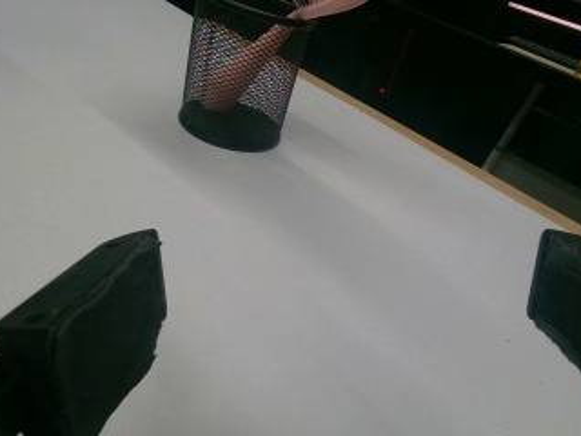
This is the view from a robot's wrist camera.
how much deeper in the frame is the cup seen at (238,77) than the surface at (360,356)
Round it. about 0.09 metres
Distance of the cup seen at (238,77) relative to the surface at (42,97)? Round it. about 0.14 metres
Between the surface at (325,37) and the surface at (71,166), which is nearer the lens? the surface at (71,166)
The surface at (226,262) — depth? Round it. about 0.20 metres
